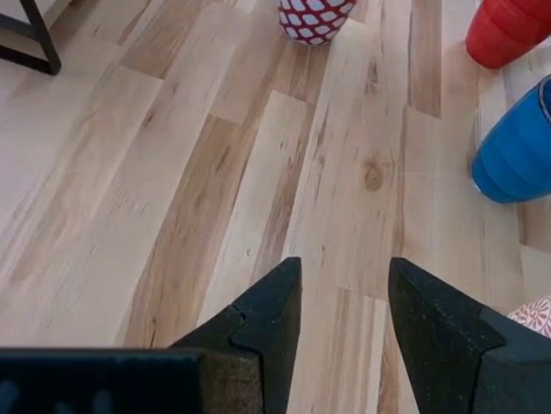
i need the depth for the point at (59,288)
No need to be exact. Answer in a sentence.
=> Its depth is about 246 mm.
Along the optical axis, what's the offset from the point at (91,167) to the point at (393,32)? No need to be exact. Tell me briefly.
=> Around 147 mm deeper.
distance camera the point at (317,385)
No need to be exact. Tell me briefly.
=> 249 mm, roughly.
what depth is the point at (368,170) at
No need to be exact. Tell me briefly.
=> 335 mm or so.
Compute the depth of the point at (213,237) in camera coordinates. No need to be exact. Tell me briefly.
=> Roughly 280 mm from the viewpoint.
